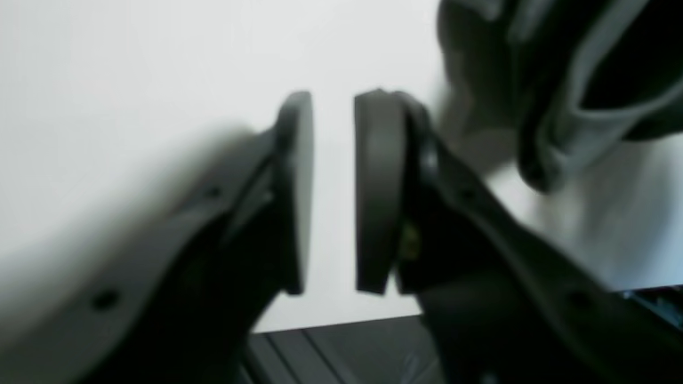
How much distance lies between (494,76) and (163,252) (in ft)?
0.475

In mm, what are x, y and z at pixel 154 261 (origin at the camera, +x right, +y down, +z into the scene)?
(-27, 10, 70)

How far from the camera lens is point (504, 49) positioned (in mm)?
174

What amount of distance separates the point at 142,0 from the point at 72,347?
0.078m

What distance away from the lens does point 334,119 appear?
5.79 inches

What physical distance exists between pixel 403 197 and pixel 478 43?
0.308 feet

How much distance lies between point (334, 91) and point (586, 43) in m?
0.089

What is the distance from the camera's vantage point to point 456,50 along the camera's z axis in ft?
0.529

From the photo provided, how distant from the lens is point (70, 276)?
0.125 meters

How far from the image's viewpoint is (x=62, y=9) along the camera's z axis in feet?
0.318

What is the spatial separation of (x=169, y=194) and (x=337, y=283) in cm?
7.6

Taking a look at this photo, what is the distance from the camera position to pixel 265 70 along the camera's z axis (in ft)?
0.418

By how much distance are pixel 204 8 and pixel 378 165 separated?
5.7 cm

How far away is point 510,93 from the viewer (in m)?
0.187

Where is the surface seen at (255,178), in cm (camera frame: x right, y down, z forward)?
(-1.6, -0.3, 9.2)

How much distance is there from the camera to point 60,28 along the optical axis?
98 millimetres

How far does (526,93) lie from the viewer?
0.173m

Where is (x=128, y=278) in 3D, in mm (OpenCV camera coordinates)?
(-29, 12, 67)
